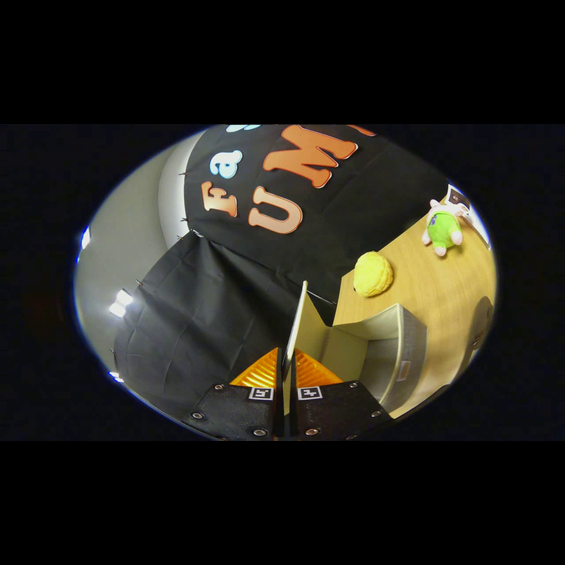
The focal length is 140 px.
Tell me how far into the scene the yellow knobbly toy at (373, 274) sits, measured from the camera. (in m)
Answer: 0.397 meters.
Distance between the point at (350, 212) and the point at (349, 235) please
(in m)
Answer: 0.138 meters.
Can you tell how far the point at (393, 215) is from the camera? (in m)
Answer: 0.395 meters.
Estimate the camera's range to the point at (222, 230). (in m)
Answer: 0.899 meters.
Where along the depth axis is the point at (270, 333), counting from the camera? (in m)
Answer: 0.836 meters.
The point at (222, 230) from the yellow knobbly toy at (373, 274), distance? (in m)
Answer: 0.998 meters.
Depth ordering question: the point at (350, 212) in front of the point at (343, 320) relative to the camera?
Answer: Yes.
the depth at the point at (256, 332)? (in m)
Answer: 0.822 meters.
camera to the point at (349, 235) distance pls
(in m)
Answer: 0.597 meters.
